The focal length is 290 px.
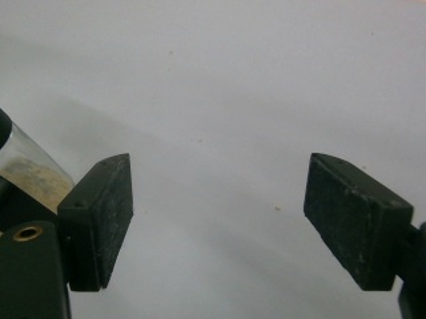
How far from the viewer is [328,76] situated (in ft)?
0.703

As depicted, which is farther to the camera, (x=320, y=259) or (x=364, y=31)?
(x=364, y=31)

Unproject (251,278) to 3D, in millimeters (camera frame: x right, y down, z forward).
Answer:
(19, 60, 147)

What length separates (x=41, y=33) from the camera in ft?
0.996

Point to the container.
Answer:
[41, 181]

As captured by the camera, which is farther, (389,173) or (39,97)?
(39,97)

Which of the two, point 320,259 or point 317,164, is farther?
point 320,259

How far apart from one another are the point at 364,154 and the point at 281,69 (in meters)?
0.090

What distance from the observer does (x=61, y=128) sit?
0.222 m

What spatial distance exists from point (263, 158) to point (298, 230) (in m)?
0.049

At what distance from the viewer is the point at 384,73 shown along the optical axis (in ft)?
0.684

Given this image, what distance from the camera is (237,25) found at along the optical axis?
0.865 feet

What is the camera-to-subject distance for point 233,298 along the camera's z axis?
0.143 metres

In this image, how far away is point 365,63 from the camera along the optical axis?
8.51 inches

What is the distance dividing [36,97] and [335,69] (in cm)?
24.9

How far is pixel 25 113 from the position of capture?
0.238 metres

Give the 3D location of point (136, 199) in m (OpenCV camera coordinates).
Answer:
(-0.048, 0.026, 0.180)

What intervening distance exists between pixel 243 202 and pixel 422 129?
0.385 ft
